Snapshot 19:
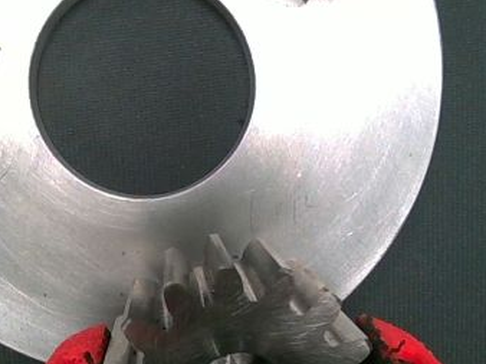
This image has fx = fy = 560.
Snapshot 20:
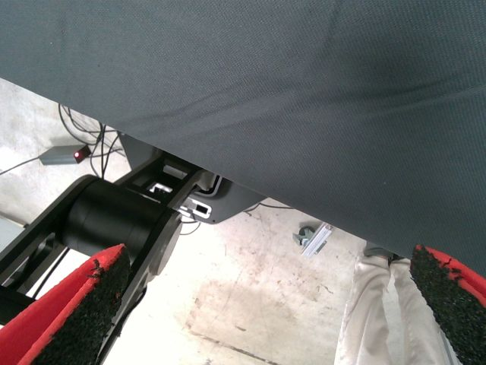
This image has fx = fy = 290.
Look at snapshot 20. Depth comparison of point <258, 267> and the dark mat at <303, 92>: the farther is point <258, 267>.
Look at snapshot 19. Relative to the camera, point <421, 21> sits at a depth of 13.0 centimetres.
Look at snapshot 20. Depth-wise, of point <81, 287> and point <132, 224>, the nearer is point <81, 287>.
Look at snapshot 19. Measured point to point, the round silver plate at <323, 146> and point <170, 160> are 3.5 centimetres apart.
